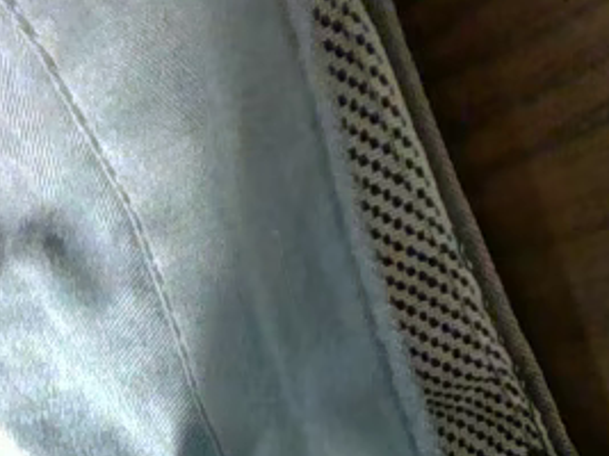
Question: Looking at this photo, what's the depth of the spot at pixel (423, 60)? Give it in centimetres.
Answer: 7.7 centimetres

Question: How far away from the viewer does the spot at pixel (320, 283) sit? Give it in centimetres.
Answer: 7.8 centimetres

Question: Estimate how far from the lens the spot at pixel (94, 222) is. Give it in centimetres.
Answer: 9.7 centimetres

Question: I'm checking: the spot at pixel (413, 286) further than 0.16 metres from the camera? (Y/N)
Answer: N

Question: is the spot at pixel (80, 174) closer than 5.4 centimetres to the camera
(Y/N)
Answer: N

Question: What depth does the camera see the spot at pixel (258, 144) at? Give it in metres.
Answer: 0.079 metres

